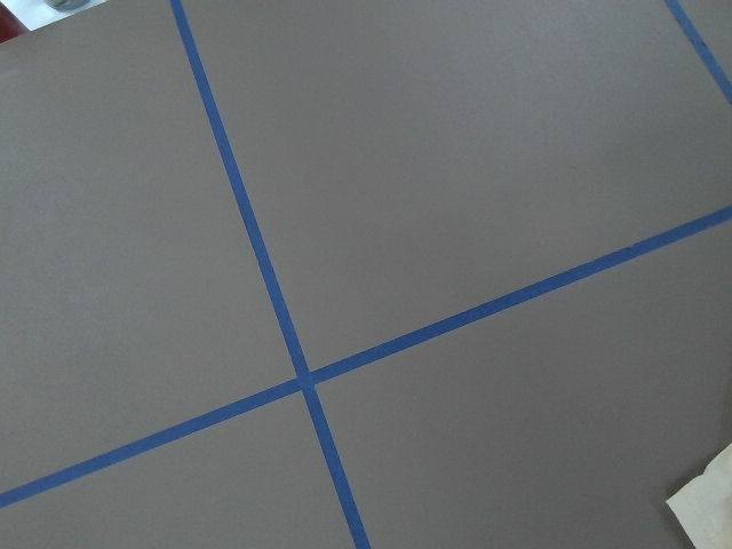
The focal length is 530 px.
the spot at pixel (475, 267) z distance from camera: 41 cm.
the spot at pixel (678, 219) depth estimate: 41 cm.
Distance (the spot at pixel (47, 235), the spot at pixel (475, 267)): 35 cm.
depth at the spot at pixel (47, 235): 45 cm.
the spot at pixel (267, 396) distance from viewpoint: 40 cm.
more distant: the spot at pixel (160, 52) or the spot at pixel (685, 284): The spot at pixel (160, 52).
